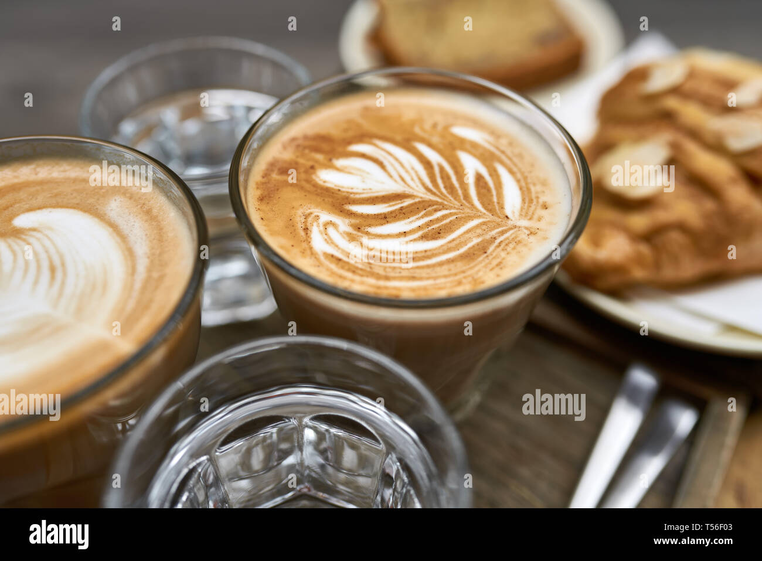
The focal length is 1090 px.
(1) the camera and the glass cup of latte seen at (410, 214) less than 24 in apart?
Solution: yes
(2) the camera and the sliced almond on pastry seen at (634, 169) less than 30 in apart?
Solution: yes
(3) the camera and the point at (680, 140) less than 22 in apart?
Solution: yes
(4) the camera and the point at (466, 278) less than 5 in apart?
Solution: no
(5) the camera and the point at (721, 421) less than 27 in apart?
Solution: yes
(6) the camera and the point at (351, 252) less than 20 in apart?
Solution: yes
